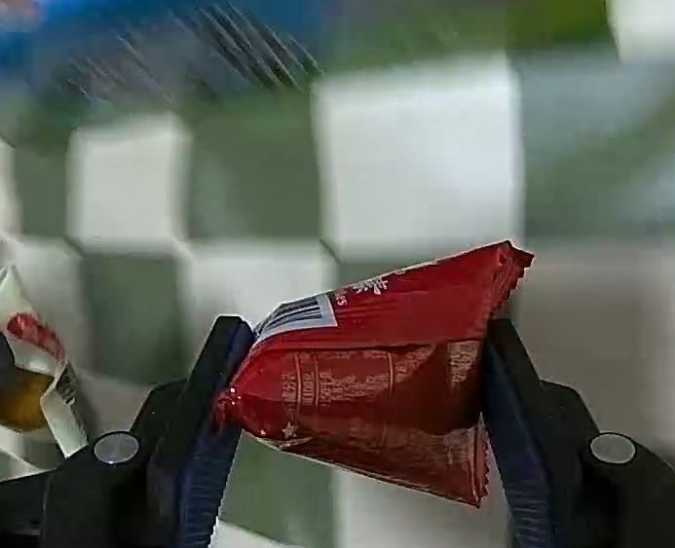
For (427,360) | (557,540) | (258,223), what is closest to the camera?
(557,540)

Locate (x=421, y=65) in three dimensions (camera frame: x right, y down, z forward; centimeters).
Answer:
(3.3, -8.2, 22.9)

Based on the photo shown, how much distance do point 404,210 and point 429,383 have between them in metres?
0.161

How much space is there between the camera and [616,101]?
210 mm

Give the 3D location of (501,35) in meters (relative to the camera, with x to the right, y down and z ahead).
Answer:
(0.059, -0.084, 0.199)

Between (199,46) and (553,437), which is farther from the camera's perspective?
(199,46)

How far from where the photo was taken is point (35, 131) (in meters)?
0.345

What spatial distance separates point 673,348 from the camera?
0.205 metres

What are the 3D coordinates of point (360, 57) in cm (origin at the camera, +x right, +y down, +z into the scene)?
(0.9, -8.3, 22.4)

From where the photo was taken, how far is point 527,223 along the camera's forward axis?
0.229 meters

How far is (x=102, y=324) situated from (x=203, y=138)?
13.0 centimetres

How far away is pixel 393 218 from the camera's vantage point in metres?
0.257

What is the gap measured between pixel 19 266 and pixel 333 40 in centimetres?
29.1

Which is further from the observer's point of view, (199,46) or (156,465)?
(199,46)

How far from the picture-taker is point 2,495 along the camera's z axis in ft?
0.239

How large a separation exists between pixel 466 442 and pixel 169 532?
56 millimetres

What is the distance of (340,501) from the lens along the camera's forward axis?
27.7 cm

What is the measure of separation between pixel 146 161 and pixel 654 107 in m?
0.258

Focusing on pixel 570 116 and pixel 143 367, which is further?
pixel 143 367

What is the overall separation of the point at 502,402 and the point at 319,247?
0.186 metres

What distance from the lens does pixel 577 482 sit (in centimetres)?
7.2

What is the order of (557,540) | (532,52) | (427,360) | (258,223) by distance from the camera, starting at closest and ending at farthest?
1. (557,540)
2. (427,360)
3. (532,52)
4. (258,223)

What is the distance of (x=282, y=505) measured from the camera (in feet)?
0.960
